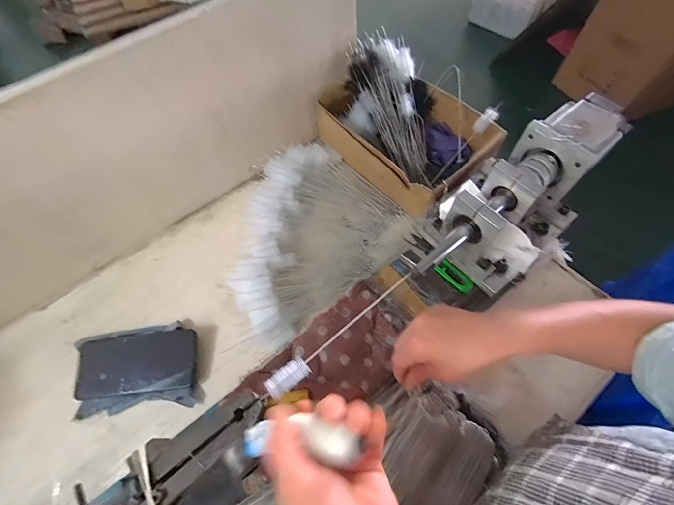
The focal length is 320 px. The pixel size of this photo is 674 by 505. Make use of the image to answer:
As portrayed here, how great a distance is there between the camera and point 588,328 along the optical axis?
0.969 feet

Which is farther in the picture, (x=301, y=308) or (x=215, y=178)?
(x=215, y=178)

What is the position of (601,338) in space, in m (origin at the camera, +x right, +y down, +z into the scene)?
(0.242, 0.079, 0.296)

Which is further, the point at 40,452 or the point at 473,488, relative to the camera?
the point at 40,452

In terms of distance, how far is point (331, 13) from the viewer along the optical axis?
1.663 feet

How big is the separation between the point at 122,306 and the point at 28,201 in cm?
18.4

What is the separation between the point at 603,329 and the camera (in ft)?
0.96

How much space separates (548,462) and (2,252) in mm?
654

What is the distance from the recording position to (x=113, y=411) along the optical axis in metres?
0.43

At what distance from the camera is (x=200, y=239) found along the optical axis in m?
0.56

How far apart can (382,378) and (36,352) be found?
49.8cm

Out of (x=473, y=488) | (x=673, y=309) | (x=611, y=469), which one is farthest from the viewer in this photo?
(x=473, y=488)

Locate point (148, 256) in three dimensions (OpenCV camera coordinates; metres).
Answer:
(-0.319, 0.007, 0.547)

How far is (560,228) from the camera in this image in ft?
1.49

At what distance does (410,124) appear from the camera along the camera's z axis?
1.857 feet

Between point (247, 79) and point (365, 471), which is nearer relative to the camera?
point (365, 471)

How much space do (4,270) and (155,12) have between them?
243.7 centimetres

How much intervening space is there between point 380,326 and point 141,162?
1.404ft

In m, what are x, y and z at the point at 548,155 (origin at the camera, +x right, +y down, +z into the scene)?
(0.265, -0.121, 0.405)

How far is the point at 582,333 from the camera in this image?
11.66 inches

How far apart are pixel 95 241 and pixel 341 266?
387 mm

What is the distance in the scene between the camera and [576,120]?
0.41m

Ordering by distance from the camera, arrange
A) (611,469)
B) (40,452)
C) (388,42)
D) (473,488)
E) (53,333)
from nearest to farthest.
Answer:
(611,469)
(473,488)
(40,452)
(53,333)
(388,42)
